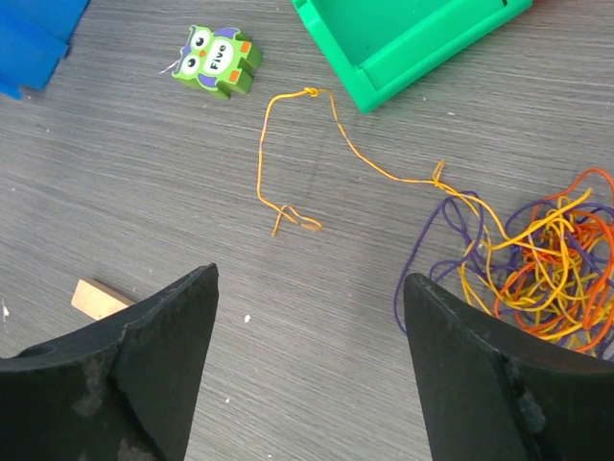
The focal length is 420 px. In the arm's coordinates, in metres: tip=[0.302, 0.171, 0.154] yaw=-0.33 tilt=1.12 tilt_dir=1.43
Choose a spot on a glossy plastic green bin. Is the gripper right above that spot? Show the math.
Glossy plastic green bin: at (432, 34)
Going straight down, the gripper lands at: (390, 297)
Gap right in the image ≈ 0.041 m
Gap up in the image ≈ 0.154 m
Image right, in the arm's axes = (cos(yaw), sin(yaw)) = (cos(-0.33), sin(-0.33)) = (0.946, -0.324)
Image up, in the arm's axes = (-sin(yaw), cos(yaw)) = (0.324, 0.946)
Move = gap right * image right + gap up * image up = 0.041 * (0.946, -0.324) + 0.154 * (0.324, 0.946) = (0.089, 0.132) m
New position = tip + move = (0.302, 0.171) + (0.089, 0.132) = (0.391, 0.303) m
Length of the move = sqrt(0.089^2 + 0.132^2) = 0.159 m
Lined up (within 0.02 m)? 0.159 >= 0.02, so no
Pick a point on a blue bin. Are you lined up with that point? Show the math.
Blue bin: at (2, 37)
Going straight down, the gripper lands at: (390, 297)
Gap right in the image ≈ -0.339 m
Gap up in the image ≈ 0.240 m
Image right, in the arm's axes = (cos(yaw), sin(yaw)) = (cos(-0.33), sin(-0.33)) = (0.946, -0.324)
Image up, in the arm's axes = (-sin(yaw), cos(yaw)) = (0.324, 0.946)
Move = gap right * image right + gap up * image up = -0.339 * (0.946, -0.324) + 0.240 * (0.324, 0.946) = (-0.243, 0.337) m
New position = tip + move = (0.302, 0.171) + (-0.243, 0.337) = (0.059, 0.508) m
Length of the move = sqrt((-0.243)^2 + 0.337^2) = 0.415 m
Lined up (within 0.02 m)? 0.415 >= 0.02, so no
